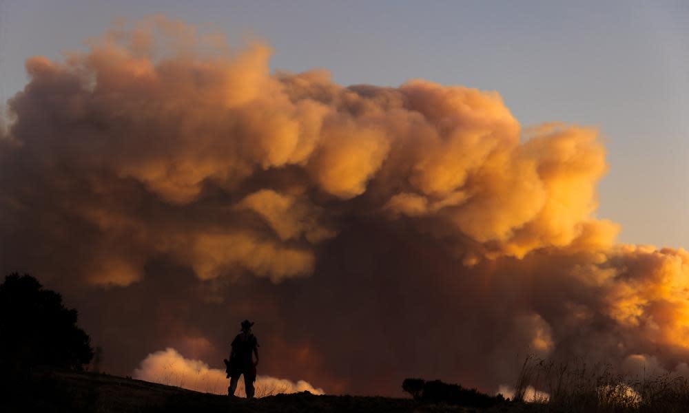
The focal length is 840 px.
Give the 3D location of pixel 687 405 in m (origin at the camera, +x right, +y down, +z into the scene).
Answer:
(8.20, 4.76, 20.12)

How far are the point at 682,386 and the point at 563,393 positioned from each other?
10.8 feet

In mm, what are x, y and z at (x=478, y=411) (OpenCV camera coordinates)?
(3182, 4867, 19969)

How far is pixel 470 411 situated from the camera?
2003cm

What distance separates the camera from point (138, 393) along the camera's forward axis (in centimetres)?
2114

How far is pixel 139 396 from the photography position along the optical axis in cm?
2078

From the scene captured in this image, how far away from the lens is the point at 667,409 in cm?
1966

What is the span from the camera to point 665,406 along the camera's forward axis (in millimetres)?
19844

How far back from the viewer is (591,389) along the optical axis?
65.6ft

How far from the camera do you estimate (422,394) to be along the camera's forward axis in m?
27.0

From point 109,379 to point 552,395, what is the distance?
12.3 meters

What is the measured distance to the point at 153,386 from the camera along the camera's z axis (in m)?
23.5

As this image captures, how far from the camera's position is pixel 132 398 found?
20.4 meters

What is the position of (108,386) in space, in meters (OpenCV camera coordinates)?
(-6.04, 4.61, 21.53)

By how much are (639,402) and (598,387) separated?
1.20 m
